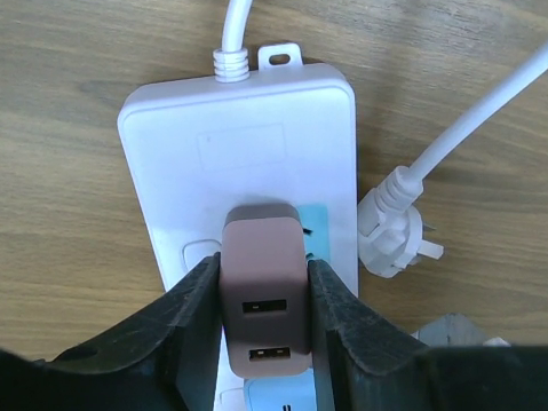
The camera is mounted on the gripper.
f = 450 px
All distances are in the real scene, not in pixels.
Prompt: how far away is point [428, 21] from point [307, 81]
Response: 2.4 inches

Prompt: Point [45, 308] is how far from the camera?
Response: 8.4 inches

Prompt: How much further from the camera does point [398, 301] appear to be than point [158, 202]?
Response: 3.0 inches

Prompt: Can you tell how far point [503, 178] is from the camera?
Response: 7.9 inches

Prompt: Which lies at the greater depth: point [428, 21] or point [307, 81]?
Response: Point [428, 21]

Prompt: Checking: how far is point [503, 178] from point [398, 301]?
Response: 3.1 inches

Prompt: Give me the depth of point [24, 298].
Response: 8.2 inches

